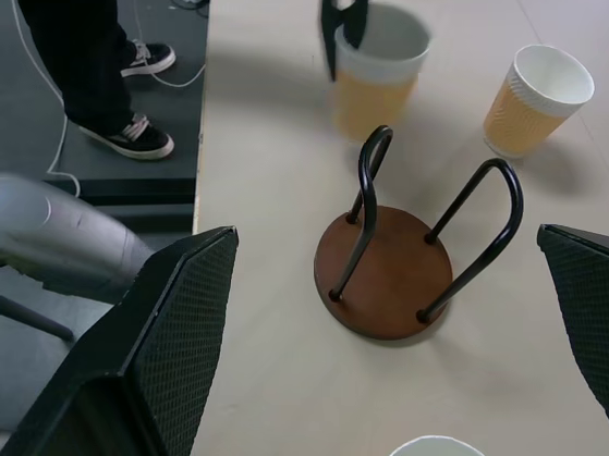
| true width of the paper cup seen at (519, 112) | 0.06 metres |
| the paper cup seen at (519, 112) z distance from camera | 0.37 metres |
